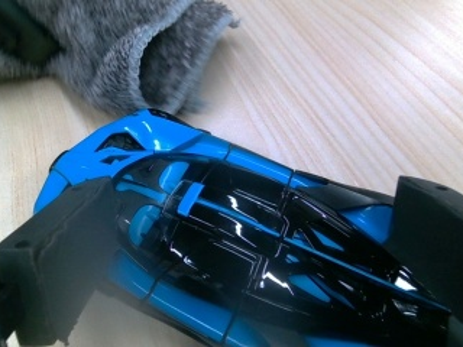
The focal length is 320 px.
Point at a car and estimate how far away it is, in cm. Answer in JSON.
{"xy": [255, 262], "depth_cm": 8.8}
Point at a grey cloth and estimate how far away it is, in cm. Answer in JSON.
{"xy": [138, 44], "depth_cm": 13.0}
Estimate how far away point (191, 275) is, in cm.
9.0
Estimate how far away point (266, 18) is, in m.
0.197
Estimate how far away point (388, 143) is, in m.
0.148
